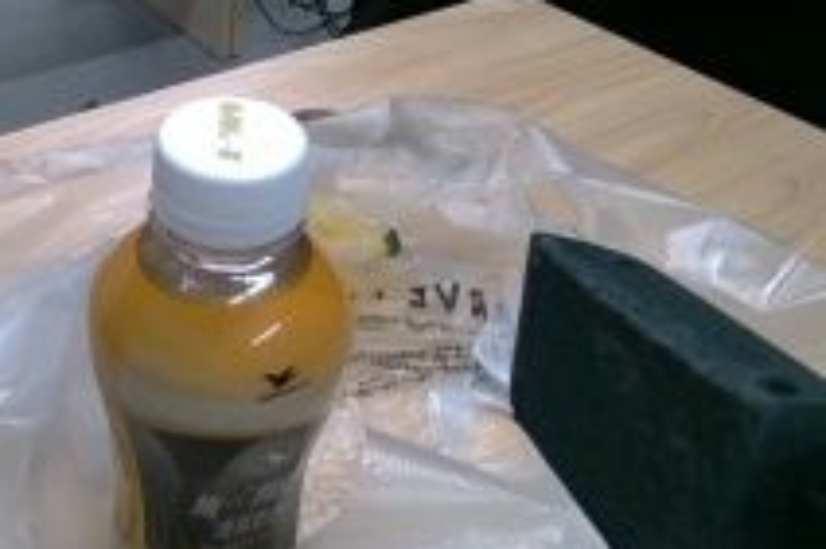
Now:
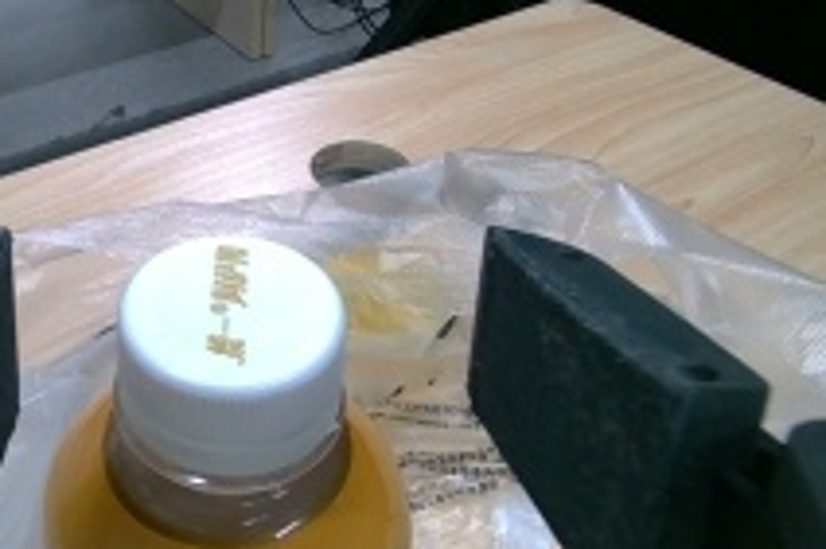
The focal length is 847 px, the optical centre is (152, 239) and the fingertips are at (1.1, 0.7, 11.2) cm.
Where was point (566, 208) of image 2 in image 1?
[490, 143]
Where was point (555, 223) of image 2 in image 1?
[480, 154]
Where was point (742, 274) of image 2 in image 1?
[625, 195]
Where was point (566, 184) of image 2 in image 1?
[489, 124]
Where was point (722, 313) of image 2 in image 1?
[611, 226]
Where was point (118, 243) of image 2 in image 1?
[123, 164]
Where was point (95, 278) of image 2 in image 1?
[100, 200]
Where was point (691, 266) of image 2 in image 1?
[587, 191]
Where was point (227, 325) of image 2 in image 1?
[229, 143]
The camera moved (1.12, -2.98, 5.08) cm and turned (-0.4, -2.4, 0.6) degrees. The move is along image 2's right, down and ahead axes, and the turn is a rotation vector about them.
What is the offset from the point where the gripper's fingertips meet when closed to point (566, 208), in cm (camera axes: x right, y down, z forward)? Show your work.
In image 1: (490, 143)
Lens distortion: small
Corrected for the turn = (490, 143) rotated by (0.4, 2.4, -0.6) degrees = (531, 131)
Shift in y = 131 - 208 = -77 px
Pixels from centre = 131 - 239 = -108 px
Depth = (focal length × move down - pixels from centre × move ahead) / shift = (847 × (-2.98) - (-108) × 5.08) / (-77) = (-2524.06 - (-548.64)) / (-77) = -1975.42 / (-77) = 25.7 cm
Right of the camera = (x - centre x) × depth / focal length = (566 - 152) × 25.7 / 847 = 12.6 cm
Down from the camera = (y - centre y) × depth / focal length = (208 - 239) × 25.7 / 847 = -0.9 cm
Offset = (right, down, depth) - fingertips = (12.6, -0.9, 25.7) - (1.1, 0.7, 11.2) = (11.5, -1.6, 14.5) cm
Between the fingers? no
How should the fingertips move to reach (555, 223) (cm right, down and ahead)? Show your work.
In image 1: (480, 154)
Lens distortion: small
Corrected for the turn = (480, 154) rotated by (0.4, 2.4, -0.6) degrees = (521, 143)
Shift in y = 143 - 223 = -80 px
Pixels from centre = 143 - 239 = -96 px
Depth = (focal length × move down - pixels from centre × move ahead) / shift = (847 × (-2.98) - (-96) × 5.08) / (-80) = (-2524.06 - (-487.68)) / (-80) = -2036.38 / (-80) = 25.5 cm
Right of the camera = (x - centre x) × depth / focal length = (555 - 152) × 25.5 / 847 = 12.1 cm
Down from the camera = (y - centre y) × depth / focal length = (223 - 239) × 25.5 / 847 = -0.5 cm
Offset = (right, down, depth) - fingertips = (12.1, -0.5, 25.5) - (1.1, 0.7, 11.2) = (11.0, -1.2, 14.3) cm
Between the fingers? no
